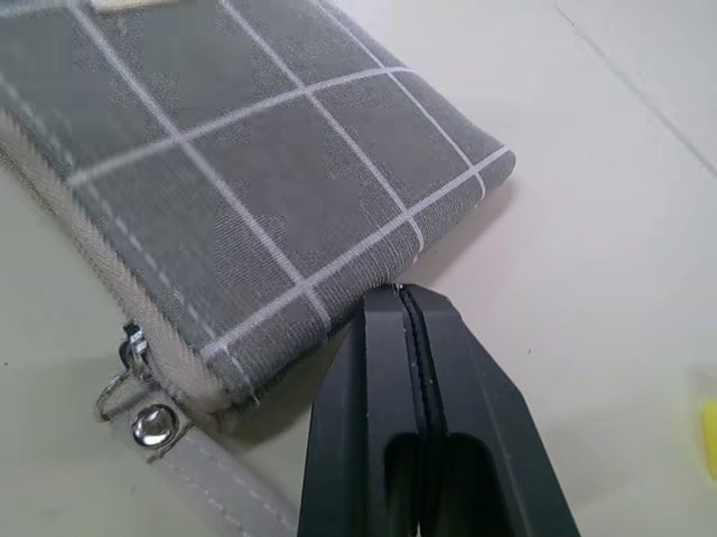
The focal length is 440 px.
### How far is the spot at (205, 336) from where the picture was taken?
7.3 centimeters.

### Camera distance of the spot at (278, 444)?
9.1 centimeters.

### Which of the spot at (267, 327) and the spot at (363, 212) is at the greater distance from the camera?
The spot at (363, 212).

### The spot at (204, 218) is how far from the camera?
8.4 centimeters.

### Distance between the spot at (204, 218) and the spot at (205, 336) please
2.4 centimeters.

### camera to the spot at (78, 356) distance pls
9.0 centimeters.

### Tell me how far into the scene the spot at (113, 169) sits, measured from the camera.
8.7 centimeters.

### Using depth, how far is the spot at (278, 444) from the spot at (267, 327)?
2.9 centimeters.

